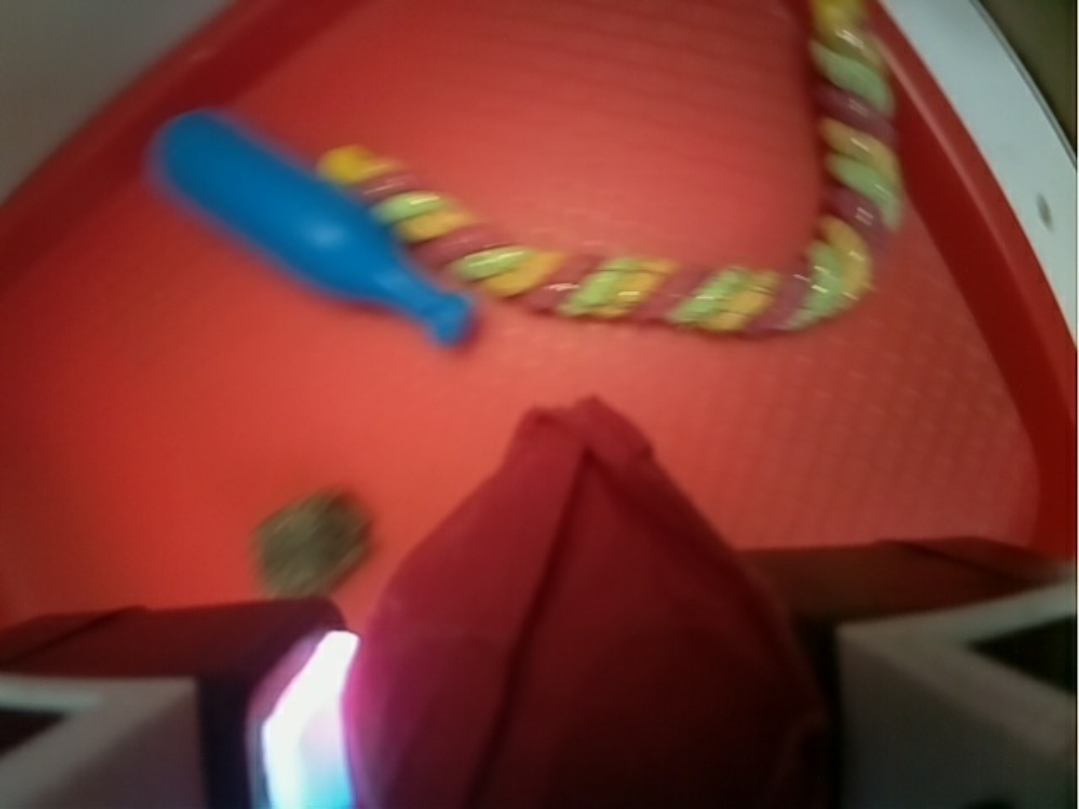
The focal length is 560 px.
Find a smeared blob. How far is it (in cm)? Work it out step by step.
Position in the image: (312, 540)
Edge pixels: (251, 548), (369, 539)
Apparent size = sqrt((369 - 251)^2 + (548 - 539)^2) = 118 px
Actual size: about 3.5 cm
Depth = focal length * actual size / apparent size = 560 * 3.5 / 118 = 16.6 cm
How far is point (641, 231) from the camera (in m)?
0.169
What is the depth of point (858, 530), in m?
0.166
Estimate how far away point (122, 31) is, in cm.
16.2
